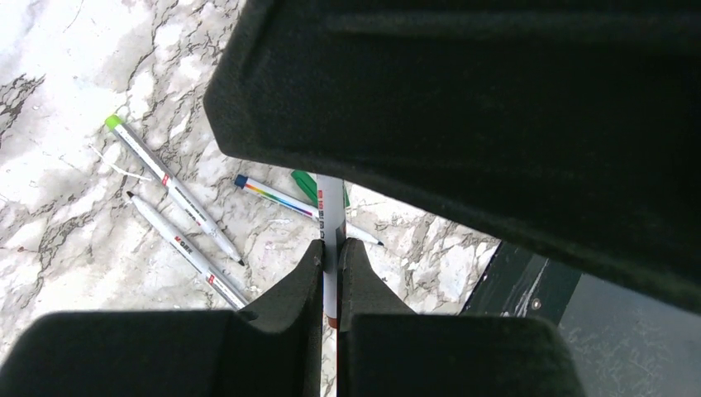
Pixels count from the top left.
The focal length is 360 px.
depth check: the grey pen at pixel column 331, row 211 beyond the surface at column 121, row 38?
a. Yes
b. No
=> b.
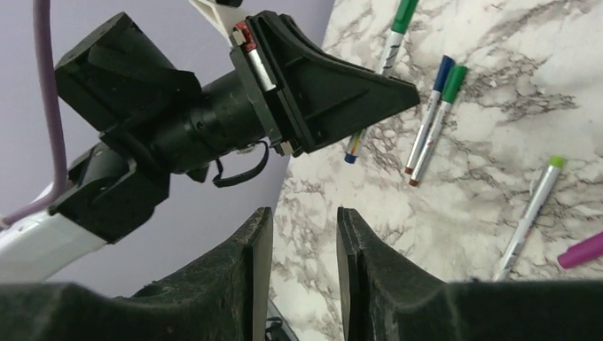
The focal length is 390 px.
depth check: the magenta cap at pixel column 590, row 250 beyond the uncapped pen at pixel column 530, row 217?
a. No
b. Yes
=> a.
